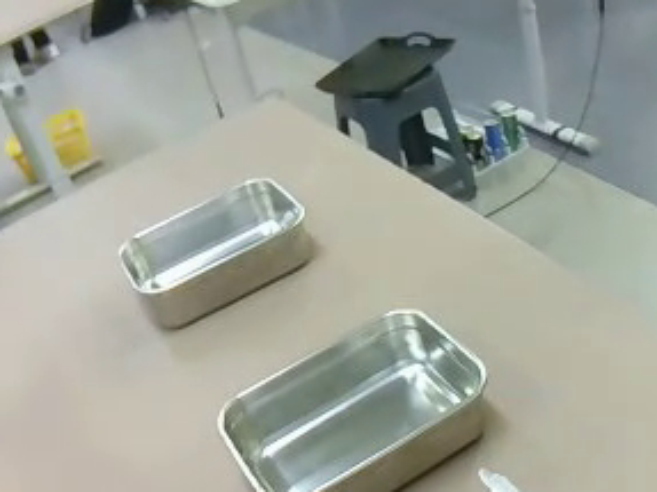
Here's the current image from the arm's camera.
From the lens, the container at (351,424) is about 25.8 inches away.
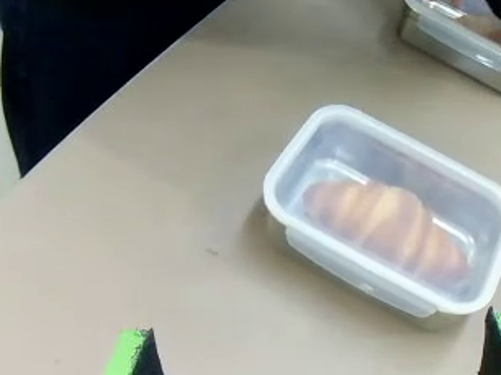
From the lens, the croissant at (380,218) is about 18.1 inches away.
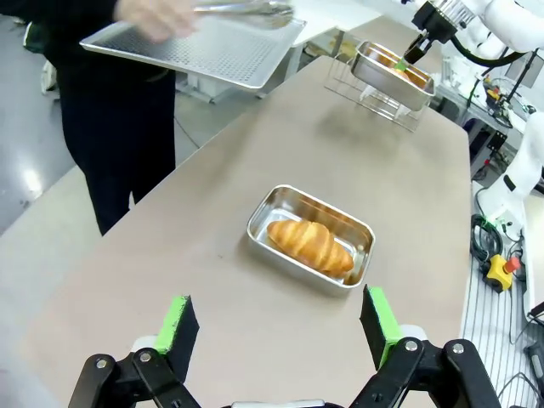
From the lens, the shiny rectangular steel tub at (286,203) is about 20.0 inches away.
